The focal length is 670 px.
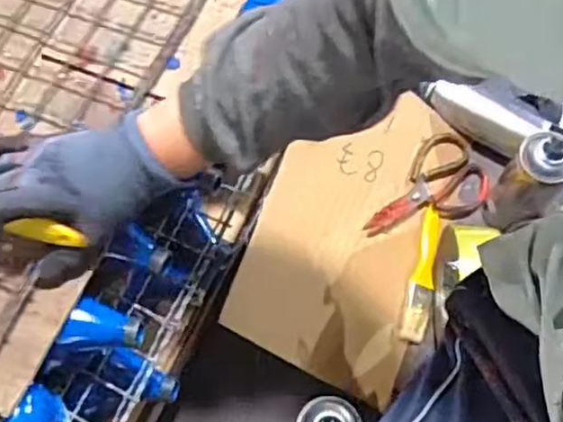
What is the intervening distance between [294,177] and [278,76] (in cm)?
32.4

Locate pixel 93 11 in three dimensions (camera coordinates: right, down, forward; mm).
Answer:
(-171, -182, 609)

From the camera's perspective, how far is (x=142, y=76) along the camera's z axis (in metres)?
0.58

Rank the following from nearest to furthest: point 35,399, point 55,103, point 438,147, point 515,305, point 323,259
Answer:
point 515,305, point 35,399, point 55,103, point 323,259, point 438,147

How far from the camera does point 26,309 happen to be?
51.0cm

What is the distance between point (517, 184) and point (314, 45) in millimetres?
463

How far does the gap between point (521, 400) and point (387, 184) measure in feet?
1.41

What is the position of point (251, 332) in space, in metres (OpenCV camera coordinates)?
(-0.037, 0.150, 0.821)

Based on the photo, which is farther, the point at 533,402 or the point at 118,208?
the point at 118,208

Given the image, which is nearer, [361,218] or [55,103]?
[55,103]

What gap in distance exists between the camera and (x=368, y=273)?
0.80 m

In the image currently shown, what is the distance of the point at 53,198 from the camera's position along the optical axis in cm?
47.3

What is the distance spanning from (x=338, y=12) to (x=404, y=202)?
44.9 centimetres

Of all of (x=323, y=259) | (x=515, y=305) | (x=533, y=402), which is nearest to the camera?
(x=533, y=402)

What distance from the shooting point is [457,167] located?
0.86 meters

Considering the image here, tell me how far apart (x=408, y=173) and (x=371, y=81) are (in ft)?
1.36

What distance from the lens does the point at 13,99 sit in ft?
1.90

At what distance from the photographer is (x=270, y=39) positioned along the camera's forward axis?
42.4 centimetres

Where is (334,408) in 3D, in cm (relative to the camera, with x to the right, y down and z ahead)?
(4.9, 18.5, 62.4)

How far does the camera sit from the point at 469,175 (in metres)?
0.88

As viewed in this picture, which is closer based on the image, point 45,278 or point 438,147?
point 45,278

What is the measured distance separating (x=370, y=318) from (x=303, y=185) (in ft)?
0.61

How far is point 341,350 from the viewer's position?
749mm
